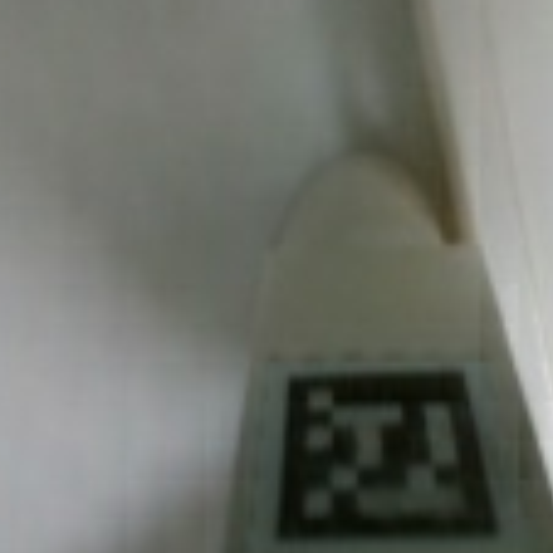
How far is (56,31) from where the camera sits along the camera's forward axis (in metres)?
0.13

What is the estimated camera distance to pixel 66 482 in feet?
0.47

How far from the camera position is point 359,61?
13.0 cm

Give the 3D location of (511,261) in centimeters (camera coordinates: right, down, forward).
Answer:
(3.5, -0.1, 11.2)

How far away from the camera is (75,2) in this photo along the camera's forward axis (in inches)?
5.10

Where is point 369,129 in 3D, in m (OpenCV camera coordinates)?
(0.016, -0.014, 0.132)

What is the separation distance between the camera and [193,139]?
0.437 ft

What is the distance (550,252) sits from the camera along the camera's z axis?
0.368 ft

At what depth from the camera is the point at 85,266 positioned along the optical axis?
0.14m

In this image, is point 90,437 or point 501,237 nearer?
point 501,237

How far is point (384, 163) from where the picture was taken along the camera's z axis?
5.19 inches

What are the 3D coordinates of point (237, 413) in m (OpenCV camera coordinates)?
(-0.007, 0.014, 0.142)

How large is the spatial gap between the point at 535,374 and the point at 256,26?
5.5cm

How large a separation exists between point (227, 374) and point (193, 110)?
2.8 cm

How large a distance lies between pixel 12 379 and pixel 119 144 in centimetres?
3.1

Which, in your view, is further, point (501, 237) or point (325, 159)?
point (325, 159)

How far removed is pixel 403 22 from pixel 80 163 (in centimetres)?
5.6

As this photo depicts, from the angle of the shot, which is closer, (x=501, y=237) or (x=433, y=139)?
(x=501, y=237)

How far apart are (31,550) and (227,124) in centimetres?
5.8

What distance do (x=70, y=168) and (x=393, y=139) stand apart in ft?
0.18

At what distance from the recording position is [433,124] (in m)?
0.13
